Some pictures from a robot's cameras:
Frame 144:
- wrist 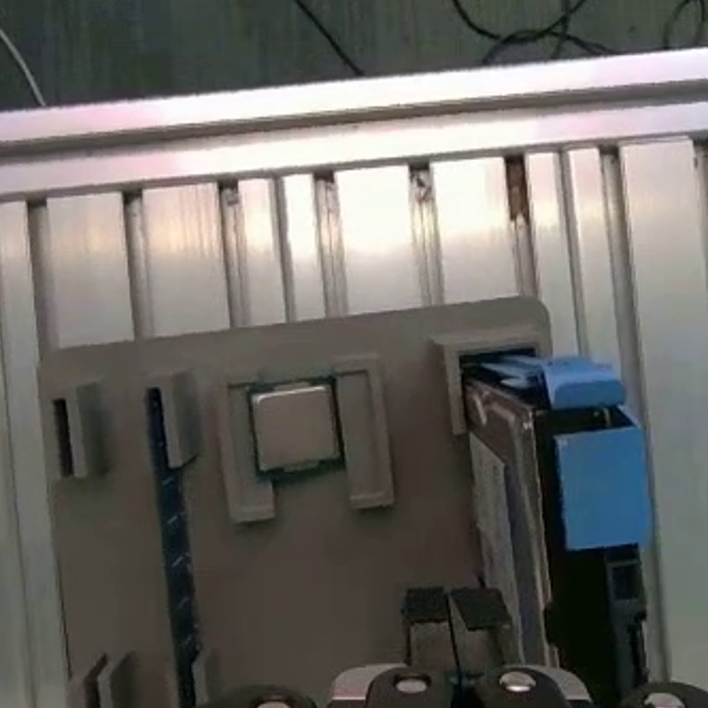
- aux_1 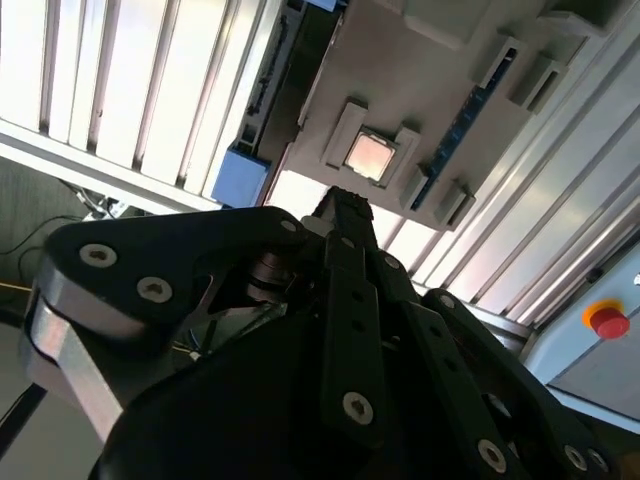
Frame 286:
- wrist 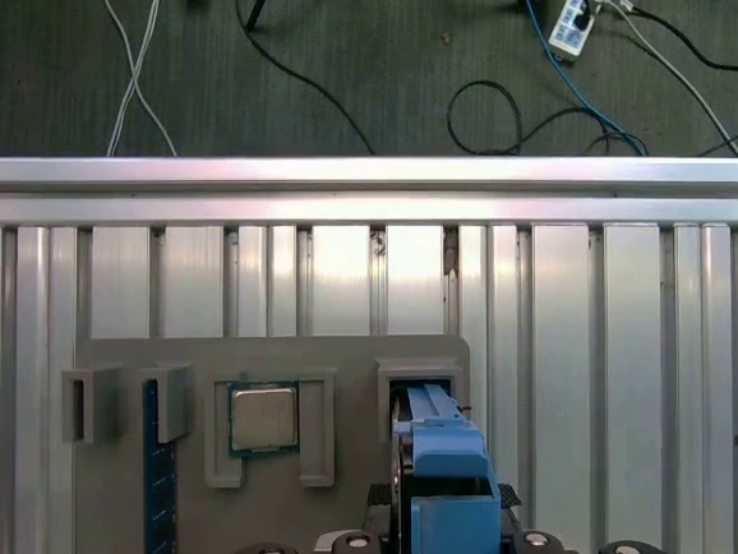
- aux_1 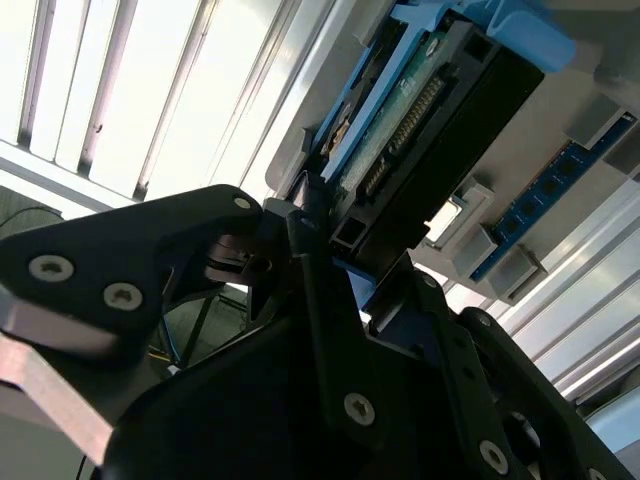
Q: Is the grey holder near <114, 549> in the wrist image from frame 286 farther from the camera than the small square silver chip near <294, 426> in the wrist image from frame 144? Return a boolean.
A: false
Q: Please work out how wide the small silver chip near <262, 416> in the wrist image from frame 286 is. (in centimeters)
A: 3.2
